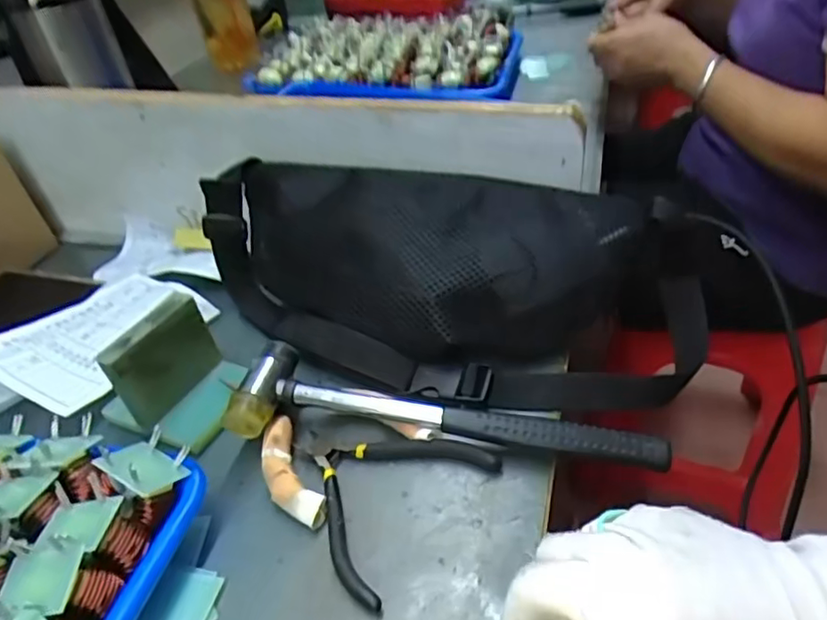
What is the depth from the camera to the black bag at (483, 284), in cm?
40.6
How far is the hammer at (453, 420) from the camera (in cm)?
34.9
